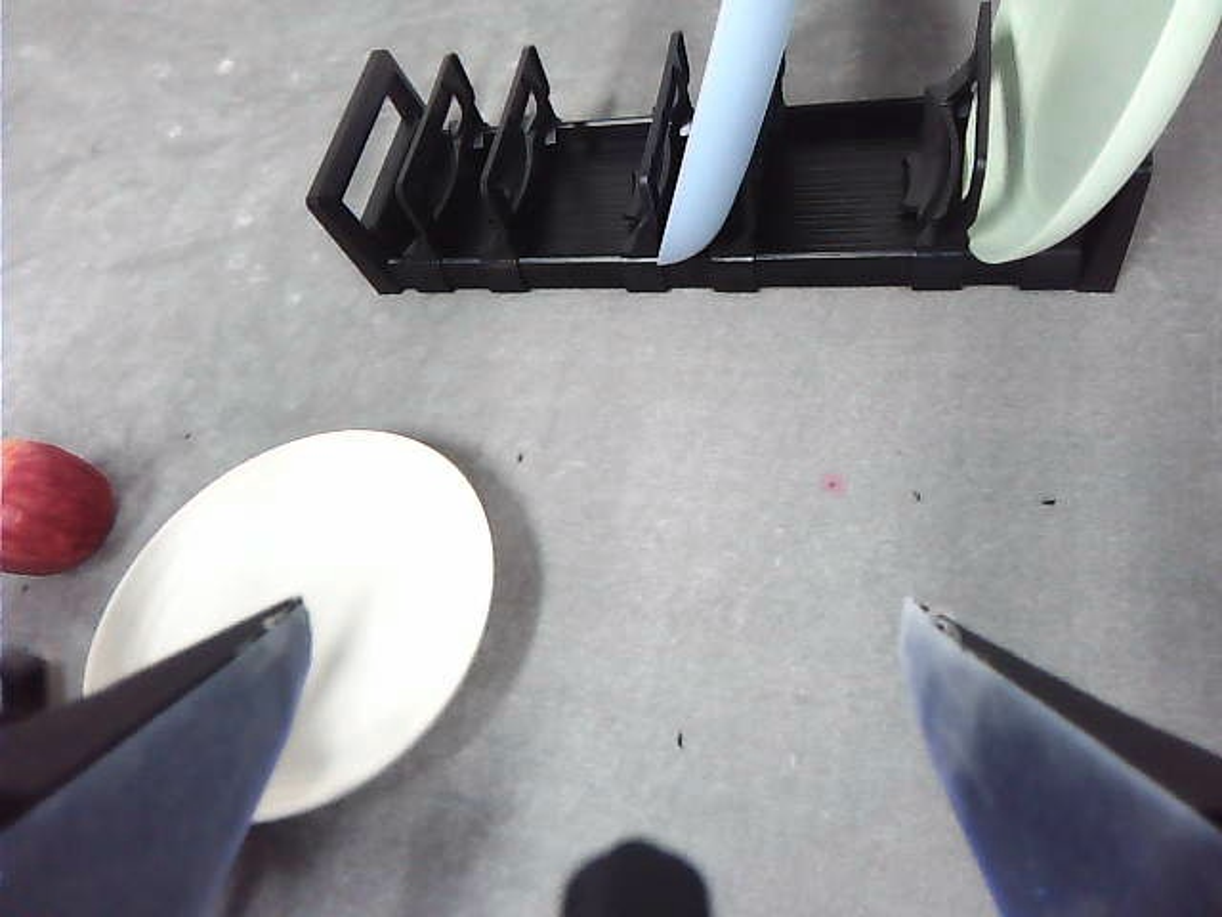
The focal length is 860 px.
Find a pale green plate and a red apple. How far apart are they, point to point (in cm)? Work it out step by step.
Pale green plate: pixel (1068, 115), depth ≈ 38.0 cm
Red apple: pixel (48, 507), depth ≈ 44.8 cm
Difference across the image ≈ 52.4 cm
Depth difference = 44.8 - 38.0 = 6.8 cm
Distance = √(difference across the image² + depth difference²) = √(52.4² + 6.8²) = 52.8 cm
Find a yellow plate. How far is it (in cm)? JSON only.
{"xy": [325, 574], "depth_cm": 43.8}
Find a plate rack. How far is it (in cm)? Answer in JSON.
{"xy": [571, 190], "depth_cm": 51.4}
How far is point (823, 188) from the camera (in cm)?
46.6
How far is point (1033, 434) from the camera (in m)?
0.38
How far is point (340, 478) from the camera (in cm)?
44.7
